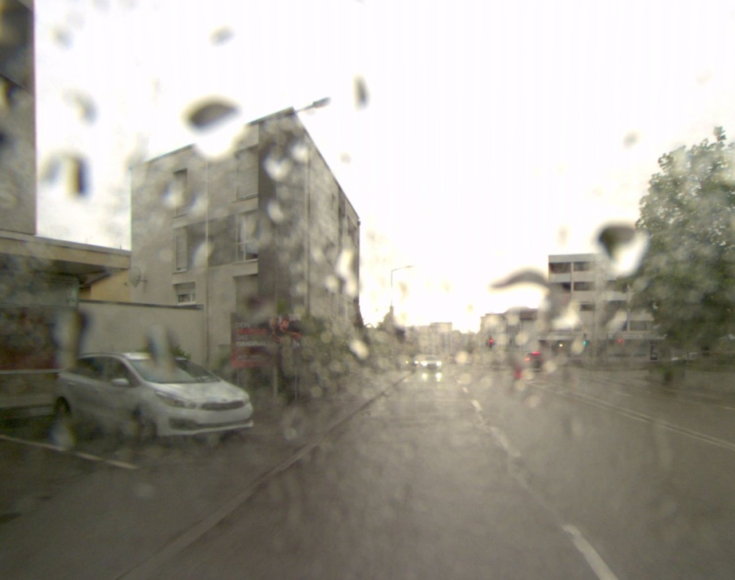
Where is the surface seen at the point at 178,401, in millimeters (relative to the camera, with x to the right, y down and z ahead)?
(-2851, 1769, 8366)

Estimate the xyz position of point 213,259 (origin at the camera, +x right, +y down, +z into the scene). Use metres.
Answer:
(-7.04, -1.28, 26.24)

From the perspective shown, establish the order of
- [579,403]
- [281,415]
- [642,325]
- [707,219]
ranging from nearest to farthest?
[281,415], [579,403], [707,219], [642,325]

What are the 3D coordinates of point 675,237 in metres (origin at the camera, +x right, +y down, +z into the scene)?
(17.34, -2.97, 27.73)

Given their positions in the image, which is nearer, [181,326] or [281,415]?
[281,415]

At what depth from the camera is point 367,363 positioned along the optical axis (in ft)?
96.9

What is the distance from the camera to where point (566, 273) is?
70.2 meters

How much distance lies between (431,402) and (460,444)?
7.79m

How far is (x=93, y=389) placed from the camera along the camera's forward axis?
946 centimetres

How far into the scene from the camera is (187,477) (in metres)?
6.97

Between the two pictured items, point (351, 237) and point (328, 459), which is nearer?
point (328, 459)

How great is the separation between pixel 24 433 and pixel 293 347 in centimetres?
663

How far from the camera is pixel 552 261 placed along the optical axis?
7102cm

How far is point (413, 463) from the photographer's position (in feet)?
24.2

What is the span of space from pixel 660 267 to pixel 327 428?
24.6 meters

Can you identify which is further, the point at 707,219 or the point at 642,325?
the point at 642,325

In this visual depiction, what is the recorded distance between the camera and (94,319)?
22.8 meters

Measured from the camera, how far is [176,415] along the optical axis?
816cm

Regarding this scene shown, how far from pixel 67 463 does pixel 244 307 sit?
17.0 metres

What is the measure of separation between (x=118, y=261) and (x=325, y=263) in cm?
1660

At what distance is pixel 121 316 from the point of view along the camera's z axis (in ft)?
77.6

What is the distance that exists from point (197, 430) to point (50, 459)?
213 centimetres

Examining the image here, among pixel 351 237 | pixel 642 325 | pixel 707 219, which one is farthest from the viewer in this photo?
pixel 642 325
